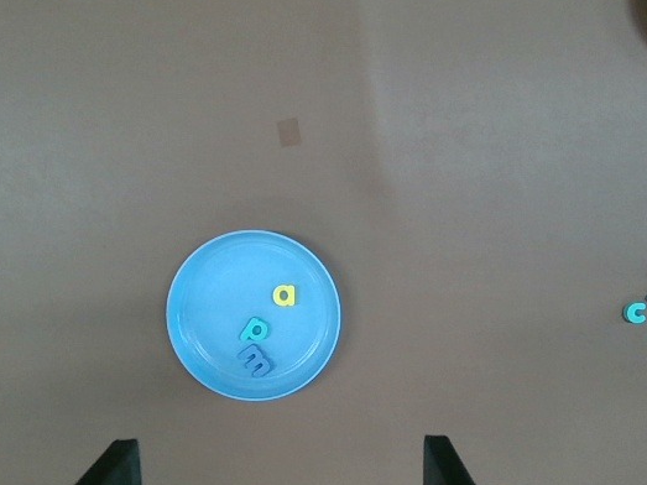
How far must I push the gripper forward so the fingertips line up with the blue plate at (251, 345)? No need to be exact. The axial distance from the jaws to the blue plate at (251, 345) is 0.40 m.
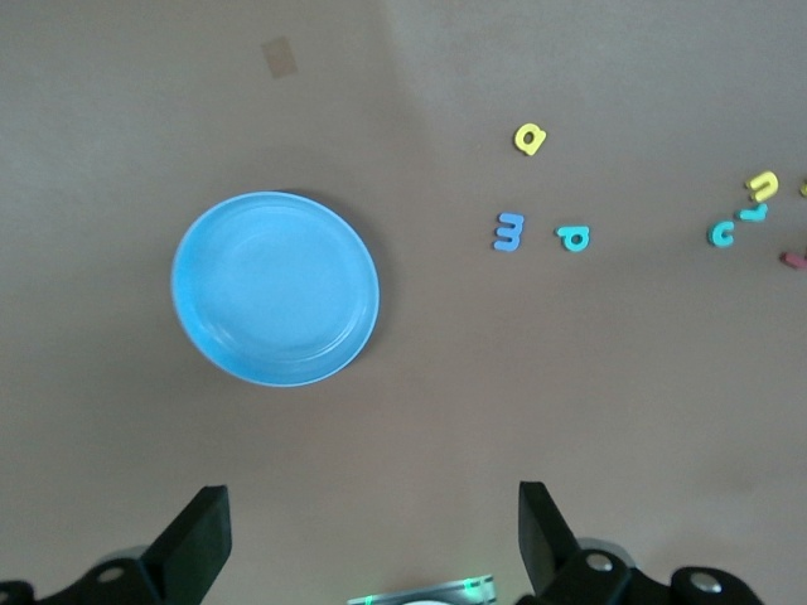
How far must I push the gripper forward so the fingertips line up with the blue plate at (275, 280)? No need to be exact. The axial distance from the jaws to the blue plate at (275, 280) is 0.33 m.
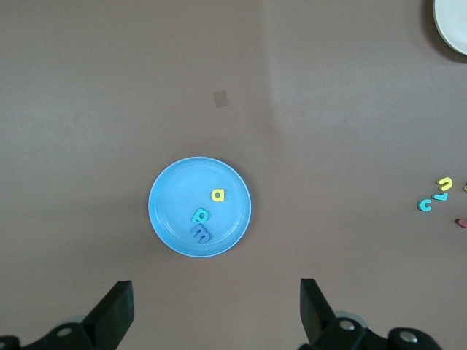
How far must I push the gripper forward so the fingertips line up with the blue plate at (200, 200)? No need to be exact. The axial distance from the jaws to the blue plate at (200, 200) is 0.40 m.
